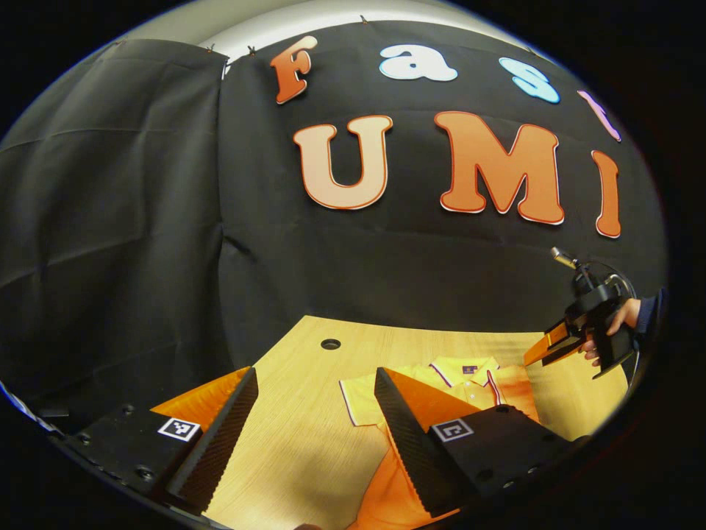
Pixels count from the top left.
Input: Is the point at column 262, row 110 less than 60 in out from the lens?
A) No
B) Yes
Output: B)
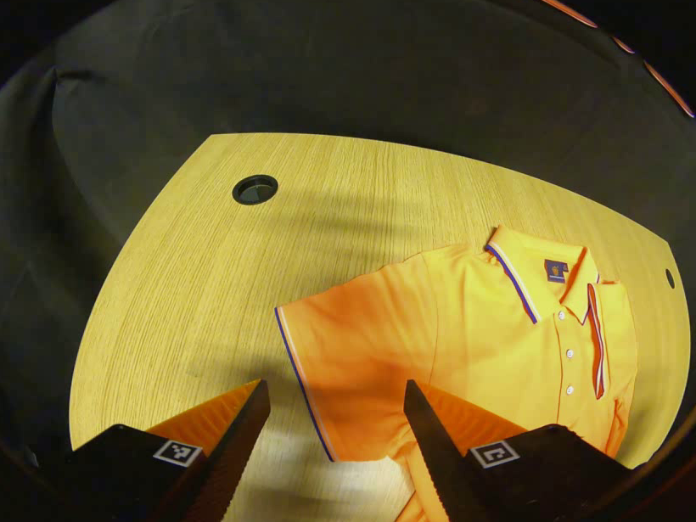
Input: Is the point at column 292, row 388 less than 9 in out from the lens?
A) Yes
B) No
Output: A)
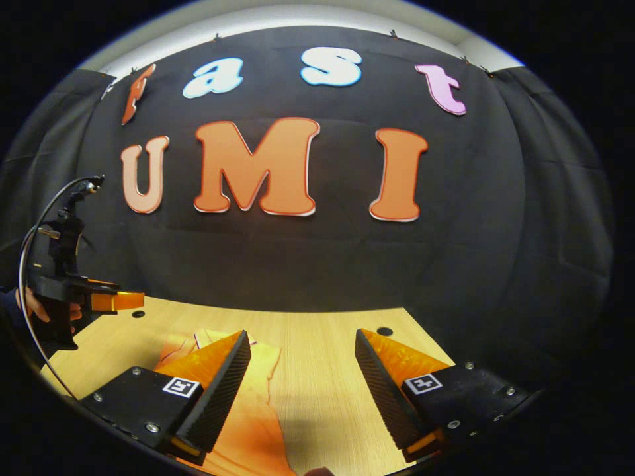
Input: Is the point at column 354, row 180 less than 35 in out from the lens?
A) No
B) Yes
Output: B)
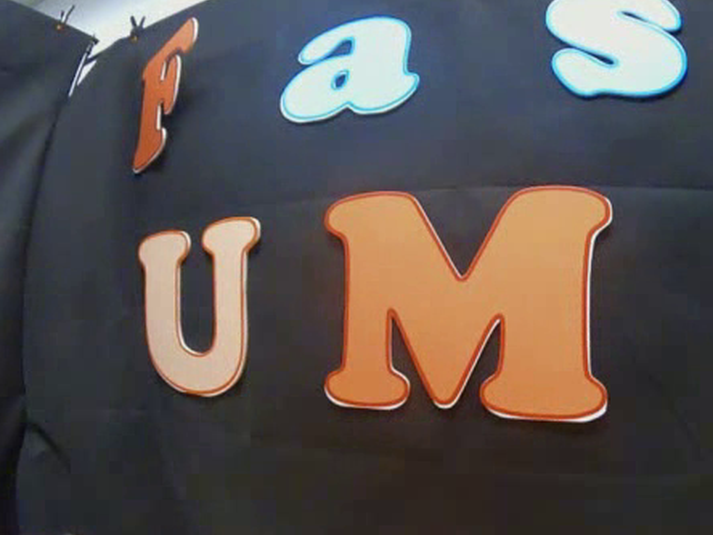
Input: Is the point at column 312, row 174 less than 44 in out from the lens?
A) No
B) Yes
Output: B)
